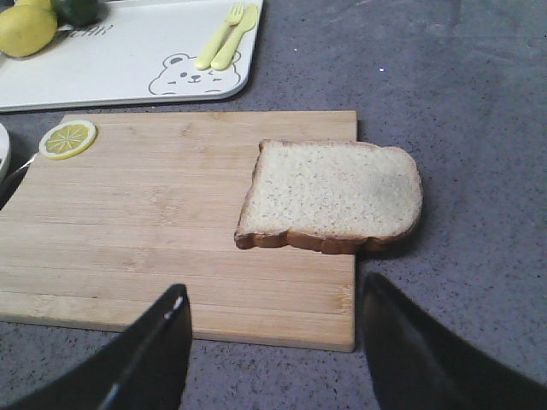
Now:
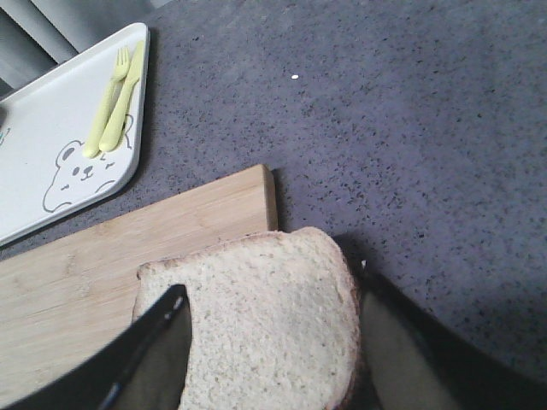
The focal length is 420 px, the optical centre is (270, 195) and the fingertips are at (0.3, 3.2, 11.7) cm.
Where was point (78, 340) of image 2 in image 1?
[193, 176]
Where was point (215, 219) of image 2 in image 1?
[315, 133]
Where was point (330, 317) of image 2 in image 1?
[403, 194]
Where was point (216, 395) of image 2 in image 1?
[319, 215]
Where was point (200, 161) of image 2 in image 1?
[297, 99]
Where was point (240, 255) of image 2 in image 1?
[343, 151]
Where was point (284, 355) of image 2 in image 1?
[369, 205]
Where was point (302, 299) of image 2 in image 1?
[385, 181]
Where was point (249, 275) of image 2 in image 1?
[349, 162]
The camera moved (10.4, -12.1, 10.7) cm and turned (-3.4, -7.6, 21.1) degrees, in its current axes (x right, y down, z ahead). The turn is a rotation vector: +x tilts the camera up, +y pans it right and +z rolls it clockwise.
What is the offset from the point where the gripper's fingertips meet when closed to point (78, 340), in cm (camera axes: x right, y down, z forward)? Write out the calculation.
Match in image 1: (193, 176)
Lens distortion: small
With the camera's turn undone = (193, 176) rotated by (3.4, 7.6, -21.1) degrees = (242, 171)
Shift in y = 171 − 340 = -169 px
Pixels from centre = 171 − 195 = -24 px
Depth = (focal length × move down − pixels from centre × move ahead) ÷ shift = (420 × (-12.1) − (-24) × 10.7) ÷ (-169) = (-5082 − (-256.8)) ÷ (-169) = -4825.2 ÷ (-169) = 28.6 cm
Right of the camera ≈ -12.9 cm
Down from the camera ≈ 9.7 cm
From the fingertips = (right, down, depth) − fingertips = (-12.9, 9.7, 28.6) − (0.3, 3.2, 11.7) = (-13.2, 6.5, 16.9) cm
If I closed now, would that point be between the fingertips? no
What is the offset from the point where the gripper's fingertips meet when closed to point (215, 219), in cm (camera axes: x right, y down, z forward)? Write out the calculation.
Match in image 1: (315, 133)
Lens distortion: small
With the camera's turn undone = (315, 133) rotated by (3.4, 7.6, -21.1) degrees = (341, 83)
Shift in y = 83 − 219 = -136 px
Pixels from centre = 83 − 195 = -112 px
Depth = (focal length × move down − pixels from centre × move ahead) ÷ shift = (420 × (-12.1) − (-112) × 10.7) ÷ (-136) = (-5082 − (-1198.4)) ÷ (-136) = -3883.6 ÷ (-136) = 28.6 cm
Right of the camera = (x − centre x) × depth ÷ focal length = (215 − 270) × 28.6 ÷ 420 = -3.7 cm
Down from the camera = (y − centre y) × depth ÷ focal length = (219 − 195) × 28.6 ÷ 420 = 1.6 cm
From the fingertips = (right, down, depth) − fingertips = (-3.7, 1.6, 28.6) − (0.3, 3.2, 11.7) = (-4.0, -1.6, 16.9) cm
If I closed now, would that point be between the fingertips? no
